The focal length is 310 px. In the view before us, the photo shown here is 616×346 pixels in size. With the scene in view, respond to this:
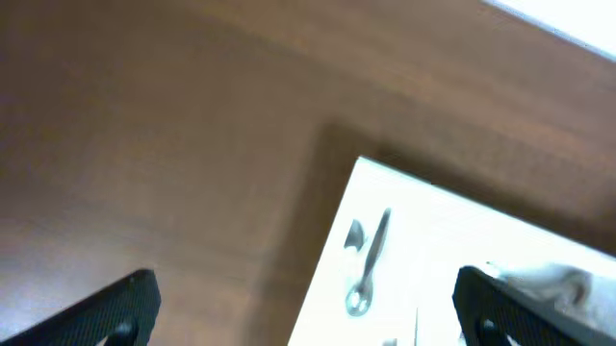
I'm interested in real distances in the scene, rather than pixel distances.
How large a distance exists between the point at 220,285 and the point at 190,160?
0.142m

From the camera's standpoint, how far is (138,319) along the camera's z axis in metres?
0.085

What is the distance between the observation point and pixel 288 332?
1.179ft

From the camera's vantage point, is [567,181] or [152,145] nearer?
[152,145]

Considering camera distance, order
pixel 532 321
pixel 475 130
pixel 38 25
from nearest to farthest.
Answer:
1. pixel 532 321
2. pixel 38 25
3. pixel 475 130

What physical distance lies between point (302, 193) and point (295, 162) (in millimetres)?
36

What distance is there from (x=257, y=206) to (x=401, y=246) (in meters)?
0.174

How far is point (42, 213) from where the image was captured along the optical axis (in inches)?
12.53

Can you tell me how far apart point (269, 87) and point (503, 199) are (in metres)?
0.323

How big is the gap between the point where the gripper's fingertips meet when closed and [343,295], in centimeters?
29.5

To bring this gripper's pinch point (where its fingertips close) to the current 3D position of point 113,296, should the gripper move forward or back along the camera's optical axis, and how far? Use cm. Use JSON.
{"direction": "back", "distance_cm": 2.1}

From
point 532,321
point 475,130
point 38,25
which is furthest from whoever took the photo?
point 475,130

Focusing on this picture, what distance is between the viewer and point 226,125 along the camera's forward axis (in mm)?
342

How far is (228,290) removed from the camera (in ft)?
1.141

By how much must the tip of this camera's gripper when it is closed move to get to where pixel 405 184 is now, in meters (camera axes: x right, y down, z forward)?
(0.101, -0.023, 0.228)

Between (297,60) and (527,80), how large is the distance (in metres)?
0.295

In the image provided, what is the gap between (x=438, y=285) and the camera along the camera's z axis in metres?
0.371

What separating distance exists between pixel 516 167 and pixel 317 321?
315 millimetres

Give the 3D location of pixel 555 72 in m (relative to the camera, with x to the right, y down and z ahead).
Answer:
(0.319, -0.131, 0.400)

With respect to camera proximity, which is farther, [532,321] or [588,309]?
[588,309]

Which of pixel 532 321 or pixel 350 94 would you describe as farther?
pixel 350 94

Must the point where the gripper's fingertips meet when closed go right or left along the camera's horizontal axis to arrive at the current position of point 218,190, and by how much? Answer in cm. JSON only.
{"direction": "left", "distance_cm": 9.9}

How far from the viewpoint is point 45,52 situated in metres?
0.314

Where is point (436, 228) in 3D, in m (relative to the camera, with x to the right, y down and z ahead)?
(0.155, 0.067, 0.380)

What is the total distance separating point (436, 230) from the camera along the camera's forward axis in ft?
1.246

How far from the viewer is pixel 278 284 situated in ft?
1.168

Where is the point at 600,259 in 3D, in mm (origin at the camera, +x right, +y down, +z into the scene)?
(340, 100, 361)
